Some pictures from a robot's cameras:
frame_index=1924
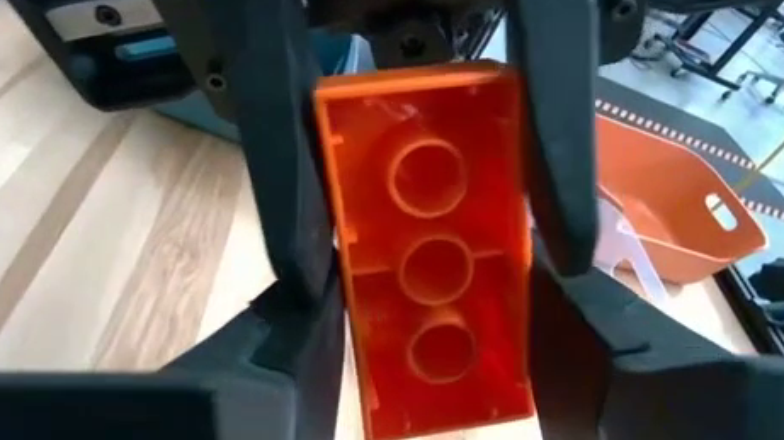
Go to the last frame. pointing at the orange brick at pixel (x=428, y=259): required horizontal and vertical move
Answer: 1 mm right / 9 mm up
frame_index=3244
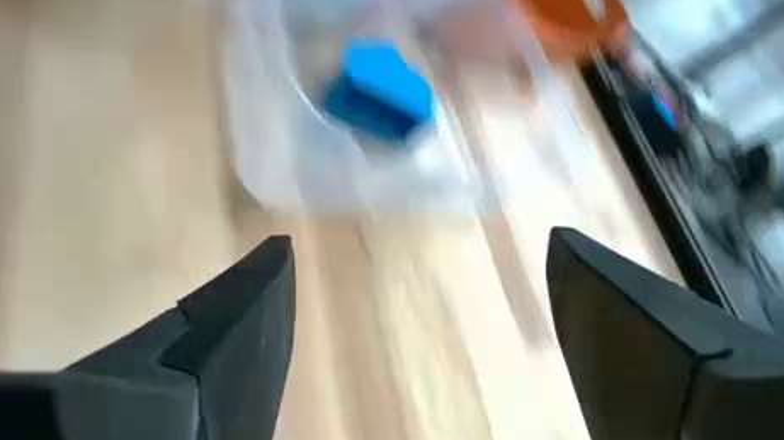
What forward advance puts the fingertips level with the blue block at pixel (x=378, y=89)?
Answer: 216 mm
